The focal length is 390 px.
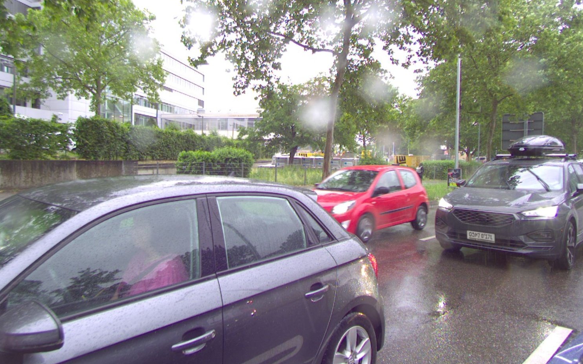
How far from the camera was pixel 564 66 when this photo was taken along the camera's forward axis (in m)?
21.3

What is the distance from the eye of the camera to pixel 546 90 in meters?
24.9

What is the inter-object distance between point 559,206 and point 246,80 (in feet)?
34.1

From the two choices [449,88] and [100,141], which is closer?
[100,141]

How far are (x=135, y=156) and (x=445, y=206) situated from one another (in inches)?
703

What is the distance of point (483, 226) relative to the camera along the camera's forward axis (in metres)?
6.28

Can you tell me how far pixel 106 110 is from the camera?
56923mm

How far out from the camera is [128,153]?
64.3 feet

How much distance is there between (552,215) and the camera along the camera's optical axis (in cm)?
596

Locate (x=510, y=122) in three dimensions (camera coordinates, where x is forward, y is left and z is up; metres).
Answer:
(31.26, -16.42, 4.37)

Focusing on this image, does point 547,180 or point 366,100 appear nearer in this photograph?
point 547,180

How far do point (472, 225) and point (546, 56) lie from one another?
18547 millimetres

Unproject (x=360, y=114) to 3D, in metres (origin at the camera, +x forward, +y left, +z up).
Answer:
(18.56, -3.19, 3.02)

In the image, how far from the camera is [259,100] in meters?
15.0

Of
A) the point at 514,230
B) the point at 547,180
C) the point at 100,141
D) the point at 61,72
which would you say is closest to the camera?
the point at 514,230

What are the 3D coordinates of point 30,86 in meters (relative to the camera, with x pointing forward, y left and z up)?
(25.44, 18.21, 6.41)

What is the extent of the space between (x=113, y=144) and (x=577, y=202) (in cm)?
1726

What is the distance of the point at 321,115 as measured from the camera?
18918 mm

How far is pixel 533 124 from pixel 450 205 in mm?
28023

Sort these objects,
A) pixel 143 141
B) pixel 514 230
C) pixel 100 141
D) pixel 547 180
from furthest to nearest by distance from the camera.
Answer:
pixel 143 141 > pixel 100 141 > pixel 547 180 > pixel 514 230

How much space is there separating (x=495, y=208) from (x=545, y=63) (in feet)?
65.8

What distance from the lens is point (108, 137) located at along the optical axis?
57.1ft

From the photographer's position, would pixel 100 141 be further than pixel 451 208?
Yes
